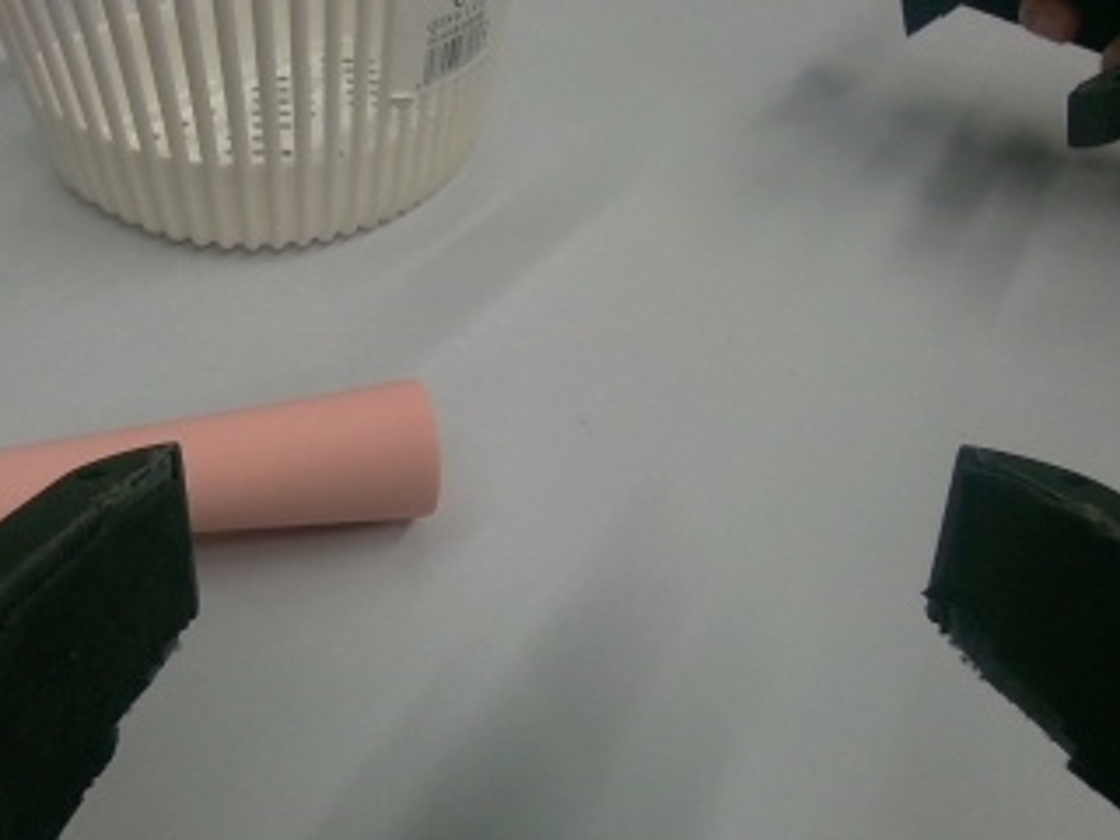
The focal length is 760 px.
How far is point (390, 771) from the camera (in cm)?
14.3
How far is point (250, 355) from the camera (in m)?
0.20
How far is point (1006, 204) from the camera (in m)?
0.32
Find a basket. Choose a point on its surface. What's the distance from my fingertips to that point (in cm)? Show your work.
Where the fingertips would meet: pixel (558, 470), depth ~ 11.4 cm
Basket: pixel (260, 124), depth ~ 18.8 cm
Forward = object depth - fingertip depth = 18.8 - 11.4 = 7.4 cm
Right of the fingertips ~ -6.7 cm
Down from the fingertips ~ -8.1 cm
Total distance = sqrt(forward**2 + right**2 + down**2) = sqrt(7.4**2 + (-6.7)**2 + (-8.1)**2) = 12.9 cm
